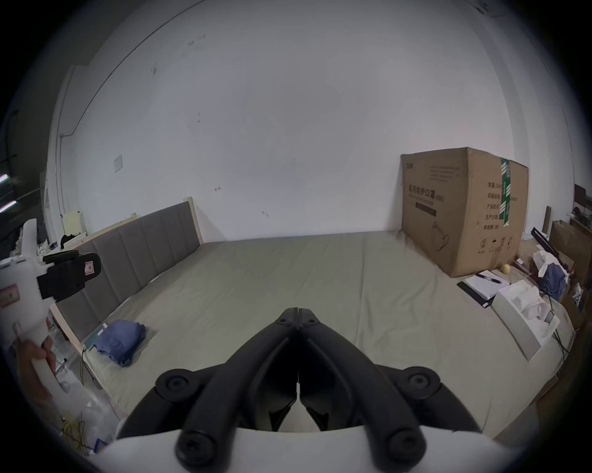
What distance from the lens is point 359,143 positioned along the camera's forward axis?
0.921m

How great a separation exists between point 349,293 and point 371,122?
3.213 ft

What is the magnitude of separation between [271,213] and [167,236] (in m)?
0.710

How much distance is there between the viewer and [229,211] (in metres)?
1.196

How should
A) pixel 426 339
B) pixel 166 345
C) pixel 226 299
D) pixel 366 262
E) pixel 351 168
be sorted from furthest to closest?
pixel 351 168 → pixel 366 262 → pixel 226 299 → pixel 166 345 → pixel 426 339

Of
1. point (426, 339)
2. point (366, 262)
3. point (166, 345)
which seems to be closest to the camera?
point (426, 339)

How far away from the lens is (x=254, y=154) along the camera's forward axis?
1031 millimetres

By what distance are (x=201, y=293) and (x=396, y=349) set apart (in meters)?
0.708

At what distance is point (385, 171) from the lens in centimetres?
95.9

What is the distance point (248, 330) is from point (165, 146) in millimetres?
1524

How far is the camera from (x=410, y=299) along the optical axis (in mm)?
468

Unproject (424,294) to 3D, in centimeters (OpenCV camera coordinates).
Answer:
(43.7, 19.4, 47.1)

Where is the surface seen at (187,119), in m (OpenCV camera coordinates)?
(-0.827, -0.896, 0.974)

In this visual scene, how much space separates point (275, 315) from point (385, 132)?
1.139 meters

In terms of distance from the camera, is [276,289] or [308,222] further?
[308,222]

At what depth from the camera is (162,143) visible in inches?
41.71

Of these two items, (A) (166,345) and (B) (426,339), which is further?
(A) (166,345)

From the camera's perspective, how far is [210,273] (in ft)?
2.619

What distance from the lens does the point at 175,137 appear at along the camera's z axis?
103.4 cm

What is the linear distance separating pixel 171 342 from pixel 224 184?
40.27 inches

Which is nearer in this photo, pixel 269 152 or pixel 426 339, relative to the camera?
pixel 426 339

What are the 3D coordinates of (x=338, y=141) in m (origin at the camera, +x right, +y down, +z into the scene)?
(0.256, -0.577, 0.938)

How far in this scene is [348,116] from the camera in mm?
868
